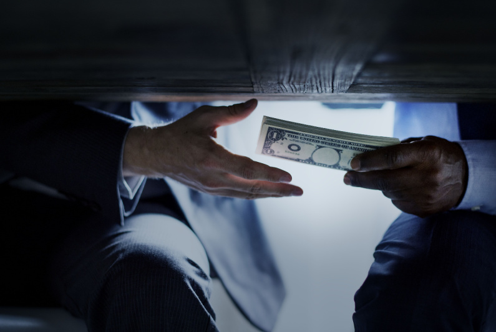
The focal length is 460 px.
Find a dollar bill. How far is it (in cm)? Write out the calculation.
Pixel: (314, 144)
Endpoints: (258, 139), (398, 142)
Apparent size = sqrt((398 - 258)^2 + (142 - 139)^2) = 140 px
Real size: about 14.5 cm
Distance from the camera = focal length * real size / apparent size = 460 * 14.5 / 140 = 47.6 cm
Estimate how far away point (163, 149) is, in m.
0.492
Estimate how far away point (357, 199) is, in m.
0.677
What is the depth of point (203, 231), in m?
0.606
